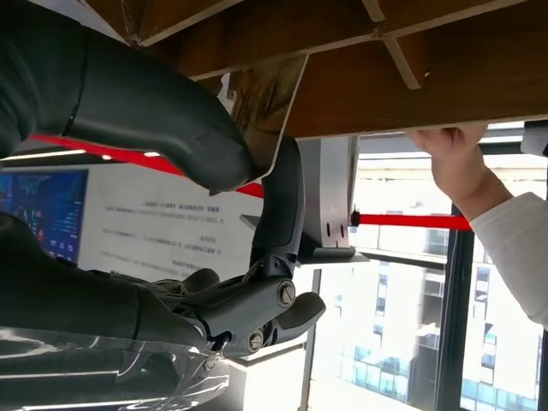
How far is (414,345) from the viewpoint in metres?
3.65

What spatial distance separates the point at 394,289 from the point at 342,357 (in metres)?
0.96

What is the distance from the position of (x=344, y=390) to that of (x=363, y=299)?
1.01 metres

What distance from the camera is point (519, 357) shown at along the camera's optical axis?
311.4 centimetres

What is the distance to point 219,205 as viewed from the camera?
3.67m

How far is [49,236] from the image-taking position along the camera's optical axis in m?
5.67

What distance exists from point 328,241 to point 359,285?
2.94 metres

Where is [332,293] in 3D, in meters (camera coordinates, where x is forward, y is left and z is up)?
(4.200, -0.658, -0.994)

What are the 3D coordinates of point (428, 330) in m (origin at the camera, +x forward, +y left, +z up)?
(3.589, -1.481, -1.207)

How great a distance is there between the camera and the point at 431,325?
358.1 centimetres

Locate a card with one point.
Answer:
(271, 103)

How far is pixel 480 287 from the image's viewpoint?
334.0 cm

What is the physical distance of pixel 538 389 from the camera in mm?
2992

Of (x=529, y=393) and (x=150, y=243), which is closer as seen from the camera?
(x=529, y=393)

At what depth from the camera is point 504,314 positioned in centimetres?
321.3

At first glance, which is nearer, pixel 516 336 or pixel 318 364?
pixel 516 336

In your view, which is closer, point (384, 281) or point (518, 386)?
point (518, 386)

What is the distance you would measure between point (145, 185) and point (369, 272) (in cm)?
277.8
